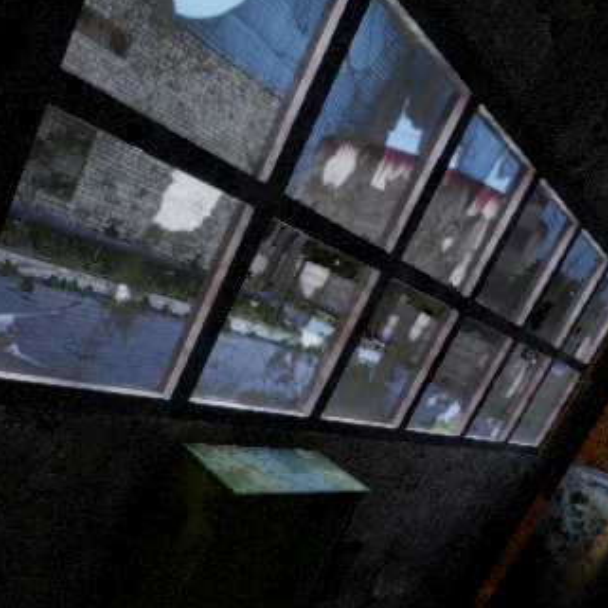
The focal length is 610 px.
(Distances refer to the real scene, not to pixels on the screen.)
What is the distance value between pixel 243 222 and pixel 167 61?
28.3 metres

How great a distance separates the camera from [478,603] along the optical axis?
30.6ft

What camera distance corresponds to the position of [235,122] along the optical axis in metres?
32.7

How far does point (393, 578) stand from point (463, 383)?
39.0 meters

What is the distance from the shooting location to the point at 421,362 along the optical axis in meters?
5.17

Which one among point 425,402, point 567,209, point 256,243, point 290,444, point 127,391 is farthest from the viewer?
point 425,402

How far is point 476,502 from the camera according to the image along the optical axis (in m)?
7.39

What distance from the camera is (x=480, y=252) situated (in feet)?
16.8

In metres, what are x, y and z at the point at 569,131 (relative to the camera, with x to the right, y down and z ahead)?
(1.91, -1.26, 5.05)

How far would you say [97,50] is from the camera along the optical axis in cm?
2575

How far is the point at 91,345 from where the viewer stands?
43.7 ft

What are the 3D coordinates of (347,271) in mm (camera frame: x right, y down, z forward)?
(3451, -2738, 57239)

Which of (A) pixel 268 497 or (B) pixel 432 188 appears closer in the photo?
(A) pixel 268 497

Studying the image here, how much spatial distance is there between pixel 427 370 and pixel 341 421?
1.02 metres

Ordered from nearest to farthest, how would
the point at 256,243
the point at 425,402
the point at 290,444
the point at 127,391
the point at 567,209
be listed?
1. the point at 127,391
2. the point at 256,243
3. the point at 290,444
4. the point at 567,209
5. the point at 425,402

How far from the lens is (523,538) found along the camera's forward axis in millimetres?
9227

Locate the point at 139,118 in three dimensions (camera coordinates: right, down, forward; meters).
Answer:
(-0.66, -0.72, 2.37)

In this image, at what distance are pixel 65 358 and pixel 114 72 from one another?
19.2m

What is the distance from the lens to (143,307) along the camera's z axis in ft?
65.8

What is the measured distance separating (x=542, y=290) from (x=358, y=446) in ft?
8.43

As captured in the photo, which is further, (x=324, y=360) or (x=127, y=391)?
(x=324, y=360)

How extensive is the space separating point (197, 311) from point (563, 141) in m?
3.36
